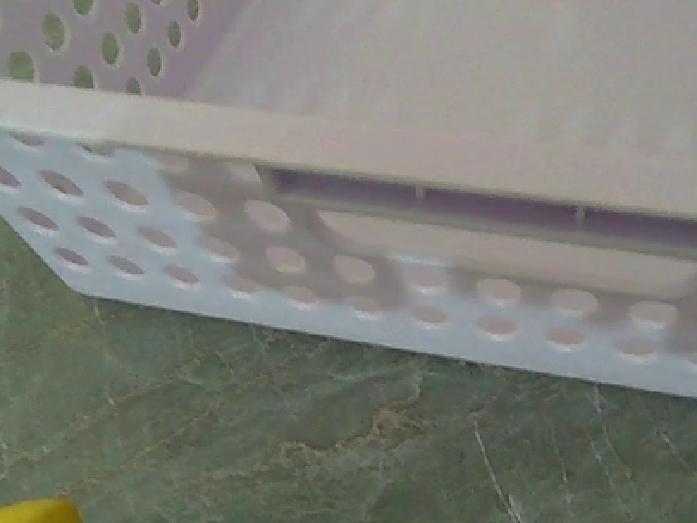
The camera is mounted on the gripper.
distance camera the spot at pixel (446, 49)
Use m.

0.241 metres

How much distance separates the camera from the spot at pixel (33, 241), in m?

0.167 metres

Is the distance from the camera to the spot at pixel (666, 90) smaller than the distance from the camera to the spot at pixel (188, 320)? Reply YES or NO.

NO

For this image, is the spot at pixel (468, 14) less than 0.2 metres away from the camera? Reply YES or NO.

NO

quick check: the spot at pixel (365, 119) or the spot at pixel (673, 193) closer to cam?

the spot at pixel (673, 193)

